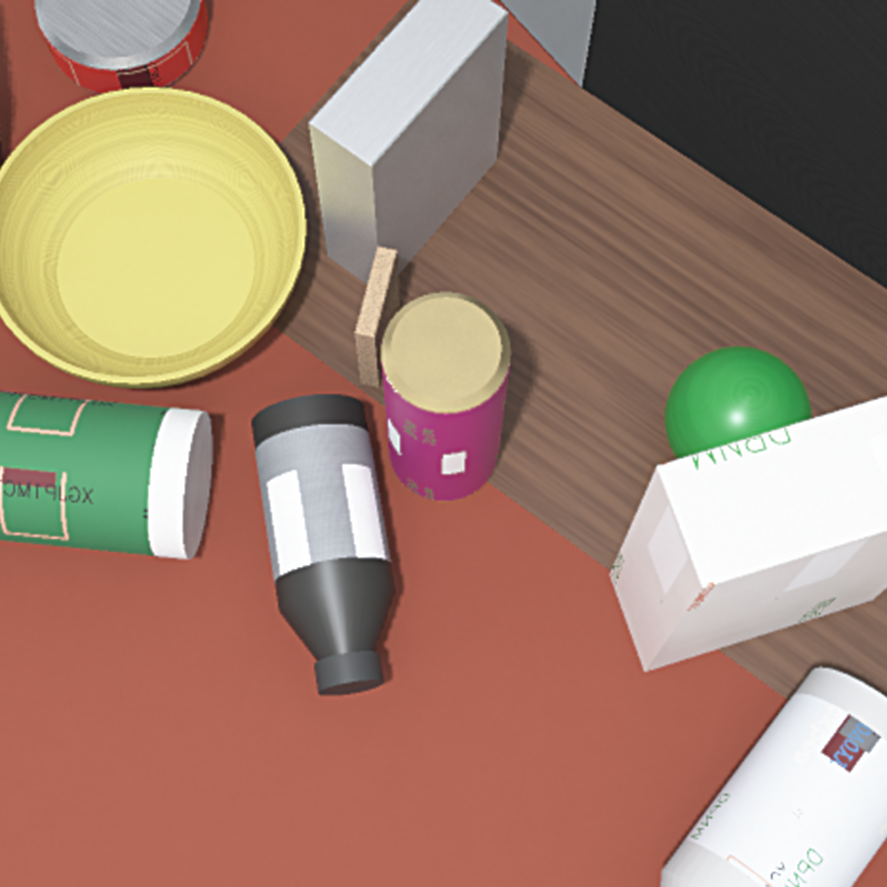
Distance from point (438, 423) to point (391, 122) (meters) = 0.132
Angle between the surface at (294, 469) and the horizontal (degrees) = 21
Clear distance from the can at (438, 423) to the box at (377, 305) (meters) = 0.019
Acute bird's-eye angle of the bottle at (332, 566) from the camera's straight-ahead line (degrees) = 11
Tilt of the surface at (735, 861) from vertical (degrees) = 65
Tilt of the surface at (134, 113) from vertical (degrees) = 21
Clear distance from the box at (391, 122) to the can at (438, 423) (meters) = 0.062
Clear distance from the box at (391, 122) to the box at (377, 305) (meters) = 0.004
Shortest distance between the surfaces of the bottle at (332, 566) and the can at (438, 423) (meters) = 0.008
